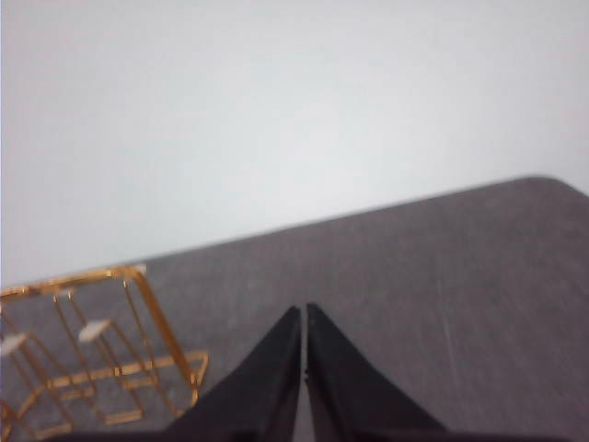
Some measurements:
Input: How far away does pixel 176,284 sit from the point where this was shot?
(A) 34.6cm
(B) 71.2cm
Output: (B)
Input: Please estimate how far pixel 503,384 lies from pixel 237,108.
(A) 33.7cm
(B) 56.4cm
(C) 94.2cm
(D) 157.3cm
Output: (B)
Input: How much farther away does pixel 361,258 sit than pixel 364,411?
(A) 57.2cm
(B) 19.9cm
(C) 33.8cm
(D) 96.8cm
Output: (A)
Input: Depth estimate for pixel 19,404, please.
(A) 88.6cm
(B) 52.0cm
(C) 150.8cm
(D) 30.5cm
Output: (B)
Input: How much farther than pixel 503,384 is pixel 237,108 from the camera?
(A) 110.9cm
(B) 33.4cm
(C) 74.3cm
(D) 49.9cm
Output: (B)
Input: From pixel 361,258, how far is pixel 176,284?
(A) 31.8cm
(B) 47.5cm
Output: (A)
